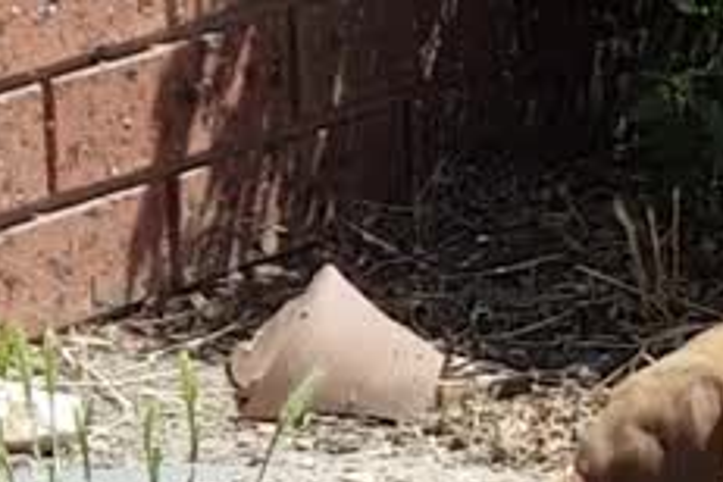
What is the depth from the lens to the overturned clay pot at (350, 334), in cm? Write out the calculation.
Edges: (229, 360), (446, 359)
Actual span across the line of sight: about 35.8 cm
Apparent span = sqrt((446 - 229)^2 + (360 - 359)^2) = 217 px
Focal length: about 3560 px
Depth = focal length * actual span / apparent span = 3560 * 35.8 / 217 = 587.3 cm
